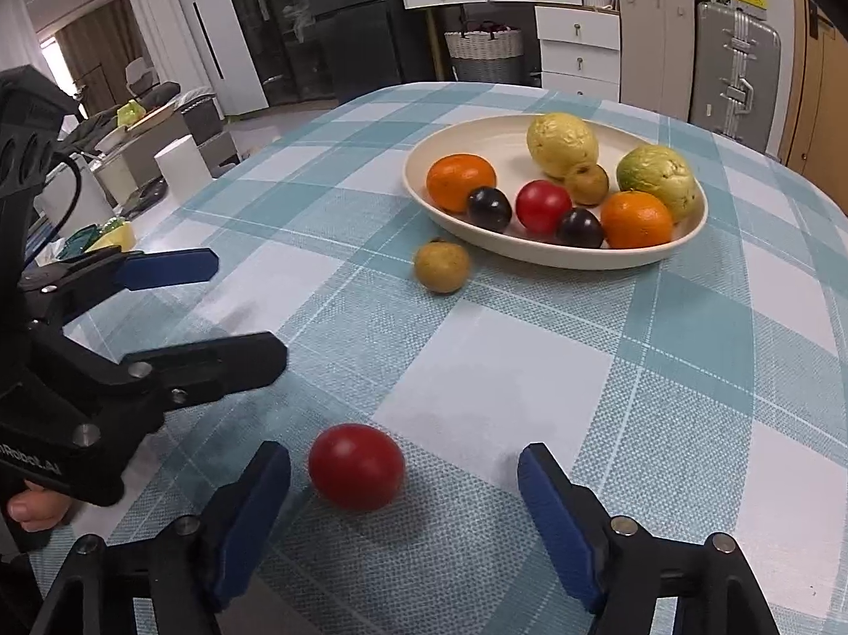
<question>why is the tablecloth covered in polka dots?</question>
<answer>it isn't, the tablecloth has a checked pattern.</answer>
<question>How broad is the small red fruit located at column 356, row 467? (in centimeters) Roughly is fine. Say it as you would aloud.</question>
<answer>three centimetres</answer>
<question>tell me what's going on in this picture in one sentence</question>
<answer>black robot grippers are over a table with a checked cloth, with a small red fruit between the jaws of the nearest one and a plate of assorted fruit further back.</answer>
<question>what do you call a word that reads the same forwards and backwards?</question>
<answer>it's called a palindrome.</answer>
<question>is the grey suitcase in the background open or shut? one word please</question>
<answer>shut</answer>
